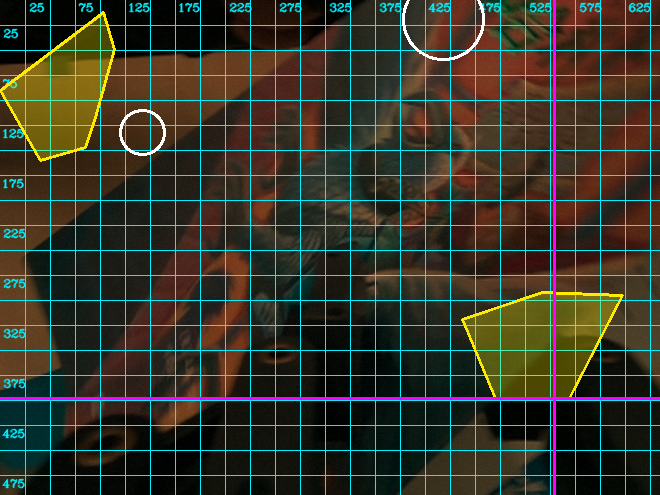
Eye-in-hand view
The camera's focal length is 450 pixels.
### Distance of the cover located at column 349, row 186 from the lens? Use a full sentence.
In camera coordinates, the cover located at column 349, row 186 has a depth of 5 in.

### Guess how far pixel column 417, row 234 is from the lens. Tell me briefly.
Pixel column 417, row 234 is at a depth of 4 in.

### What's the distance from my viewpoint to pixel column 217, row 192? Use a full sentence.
Looking through the camera, pixel column 217, row 192 is about 6 in away.

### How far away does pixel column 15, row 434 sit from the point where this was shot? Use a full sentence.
From the viewpoint of this photo, pixel column 15, row 434 is 8 in away.

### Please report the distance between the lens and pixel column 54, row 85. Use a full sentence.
From the lens, pixel column 54, row 85 is about 17 in away.

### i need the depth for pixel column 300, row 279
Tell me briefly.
Pixel column 300, row 279 sits 5 in from the camera.

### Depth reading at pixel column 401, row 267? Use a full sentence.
The z-distance from the camera to pixel column 401, row 267 is 4 in.

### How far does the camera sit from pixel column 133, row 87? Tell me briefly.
The scene depth at pixel column 133, row 87 is 17 in.

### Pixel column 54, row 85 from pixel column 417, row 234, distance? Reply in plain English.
Straight-line distance, pixel column 54, row 85 to pixel column 417, row 234: 18 in.

